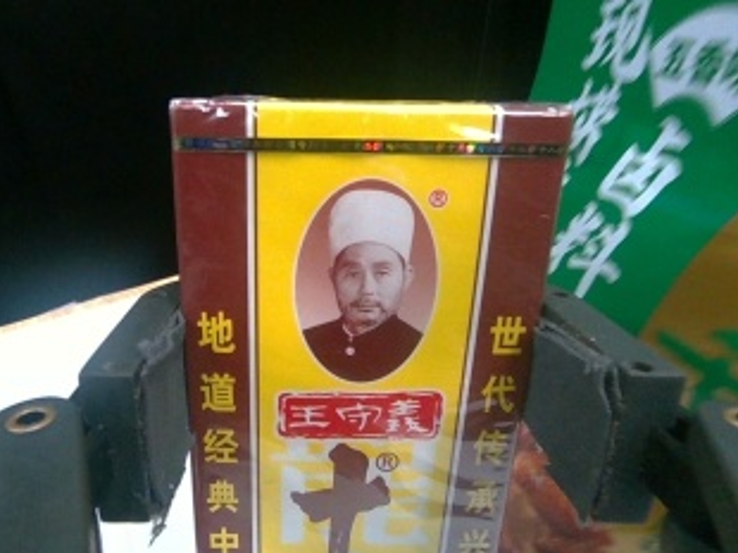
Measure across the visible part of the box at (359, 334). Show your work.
True size ≈ 5.6 cm
Edges: (186, 334), (532, 334)
Size in pixels = 532 - 186 = 346 px
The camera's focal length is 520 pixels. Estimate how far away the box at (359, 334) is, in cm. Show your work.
Distance = focal length * true size / size in pixels = 520 * 5.6 / 346 = 8.4 cm
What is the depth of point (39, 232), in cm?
109.9
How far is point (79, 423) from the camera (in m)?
0.064
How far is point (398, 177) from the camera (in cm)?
7.7
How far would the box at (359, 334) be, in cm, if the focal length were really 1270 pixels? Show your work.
Distance = focal length * true size / size in pixels = 1270 * 5.6 / 346 = 20.6 cm
